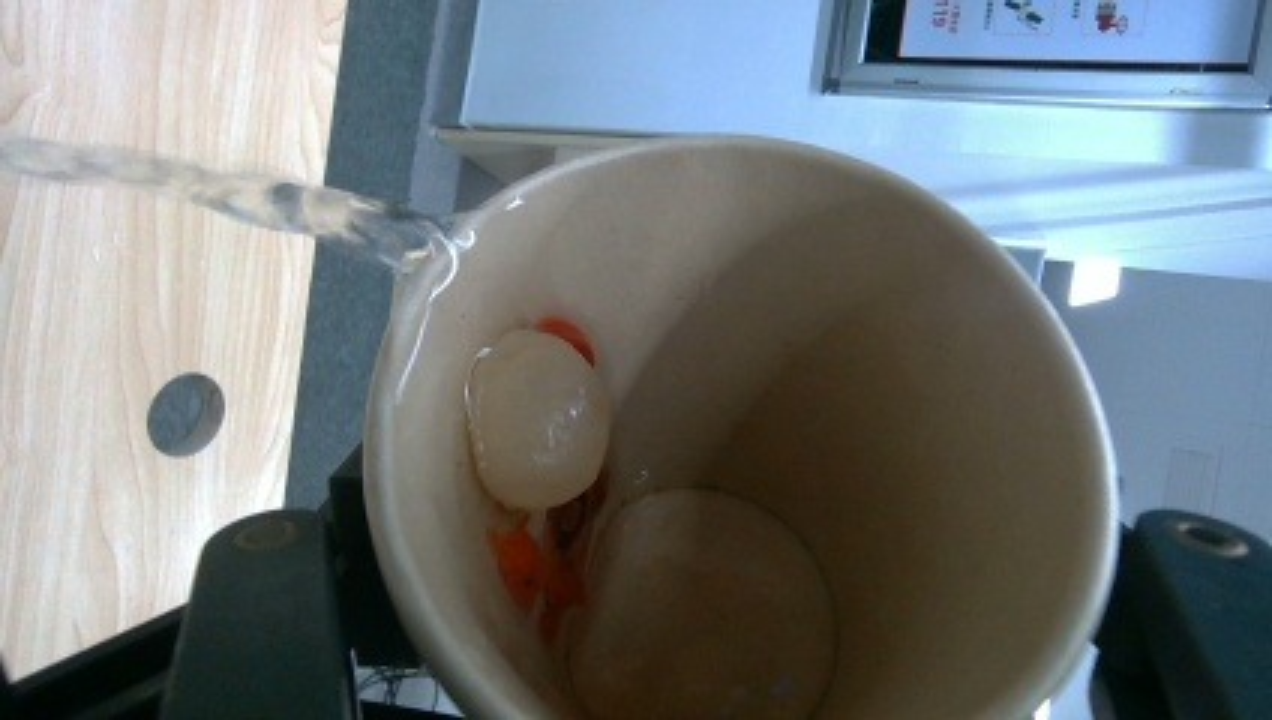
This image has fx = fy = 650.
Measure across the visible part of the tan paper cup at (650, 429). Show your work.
Physical span ≈ 7.7 cm
Opposite edges: (367, 429), (1105, 429)
Span in pixels = 1105 - 367 = 738 px
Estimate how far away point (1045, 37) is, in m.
1.317
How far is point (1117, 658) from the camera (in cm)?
6.6
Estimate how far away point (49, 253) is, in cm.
29.9
